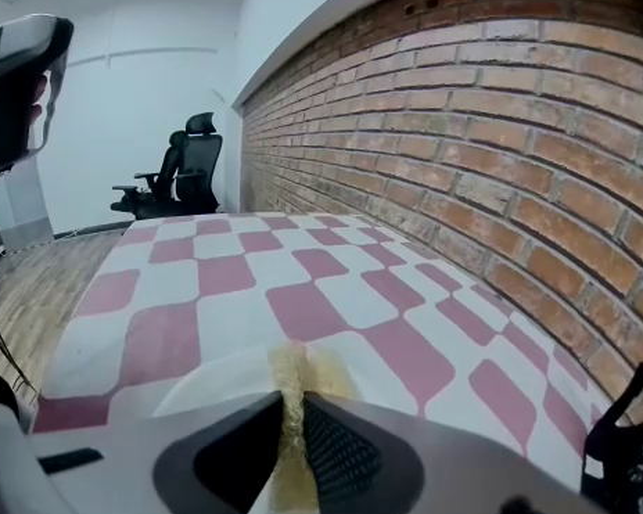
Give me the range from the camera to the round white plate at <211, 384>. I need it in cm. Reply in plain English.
10.8 centimetres, roughly.
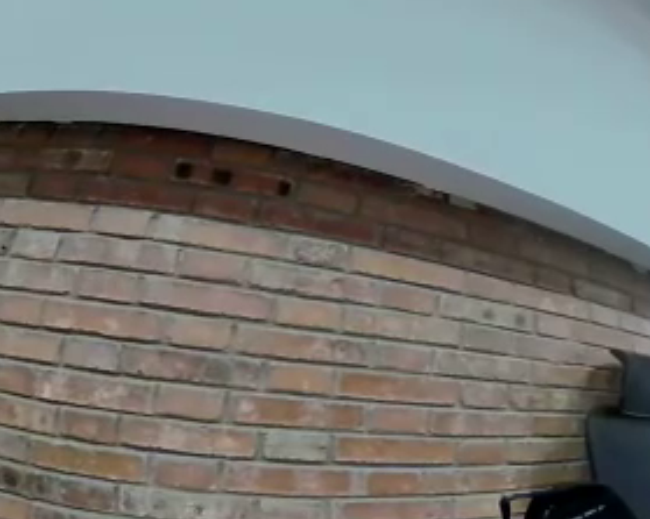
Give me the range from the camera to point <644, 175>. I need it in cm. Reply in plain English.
72.8 centimetres, roughly.
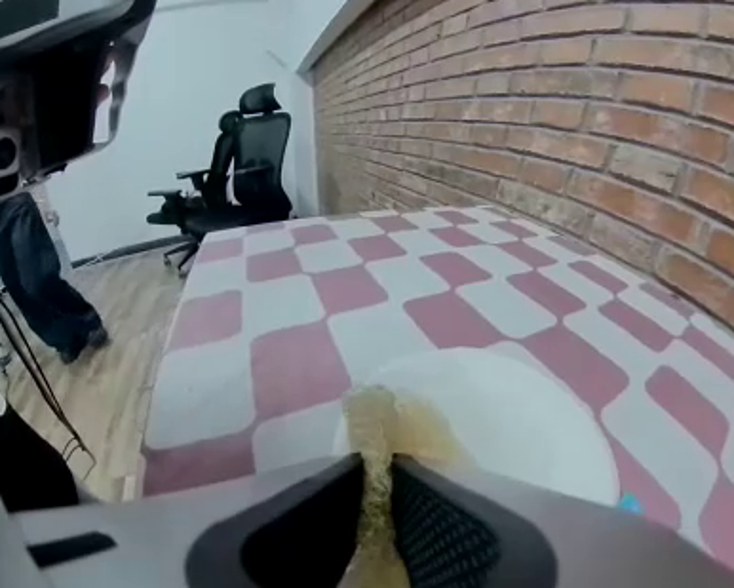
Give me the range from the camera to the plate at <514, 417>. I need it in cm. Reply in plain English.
15.6 centimetres, roughly.
